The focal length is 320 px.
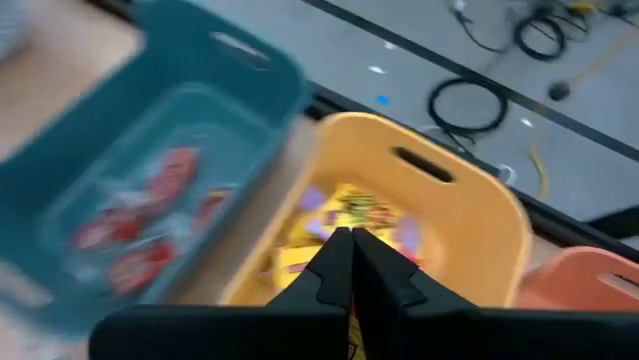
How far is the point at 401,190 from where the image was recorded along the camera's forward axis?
24.7 cm

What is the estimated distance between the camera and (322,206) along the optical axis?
23.5cm

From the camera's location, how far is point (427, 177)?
229 millimetres

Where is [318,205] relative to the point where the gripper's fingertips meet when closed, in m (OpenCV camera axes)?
(-0.013, -0.001, 0.128)

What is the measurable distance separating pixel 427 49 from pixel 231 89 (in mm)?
1540

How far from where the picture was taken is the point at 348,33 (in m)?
1.552

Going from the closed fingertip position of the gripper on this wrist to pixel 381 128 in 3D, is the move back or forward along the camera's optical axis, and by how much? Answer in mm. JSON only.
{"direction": "forward", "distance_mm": 106}

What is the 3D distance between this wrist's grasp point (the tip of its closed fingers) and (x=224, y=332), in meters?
0.077

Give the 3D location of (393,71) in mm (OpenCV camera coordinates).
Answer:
(335, -507, 1493)

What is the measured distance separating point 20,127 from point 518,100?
176.3 cm

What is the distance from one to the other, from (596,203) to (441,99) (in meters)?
0.780

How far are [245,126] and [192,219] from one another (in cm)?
9.7

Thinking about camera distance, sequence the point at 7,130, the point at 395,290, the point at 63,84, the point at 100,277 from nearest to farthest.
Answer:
1. the point at 395,290
2. the point at 100,277
3. the point at 7,130
4. the point at 63,84

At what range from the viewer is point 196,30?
0.249 meters

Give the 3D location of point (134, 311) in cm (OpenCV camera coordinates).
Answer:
(-2.0, 1.4, 3.5)

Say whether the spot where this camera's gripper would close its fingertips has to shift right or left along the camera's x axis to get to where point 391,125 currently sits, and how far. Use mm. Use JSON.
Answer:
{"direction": "right", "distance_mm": 36}

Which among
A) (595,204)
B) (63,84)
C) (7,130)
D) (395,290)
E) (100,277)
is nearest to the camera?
(395,290)

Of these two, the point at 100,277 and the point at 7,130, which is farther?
the point at 7,130

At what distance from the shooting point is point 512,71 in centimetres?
160.4

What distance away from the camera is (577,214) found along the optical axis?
1310 millimetres

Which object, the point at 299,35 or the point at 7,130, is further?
the point at 299,35

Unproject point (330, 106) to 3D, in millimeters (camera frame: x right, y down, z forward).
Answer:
(9, -68, 294)

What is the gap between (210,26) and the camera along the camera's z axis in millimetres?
243

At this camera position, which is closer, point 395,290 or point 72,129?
point 395,290

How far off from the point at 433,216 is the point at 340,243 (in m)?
0.172

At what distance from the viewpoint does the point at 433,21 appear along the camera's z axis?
1.671 metres
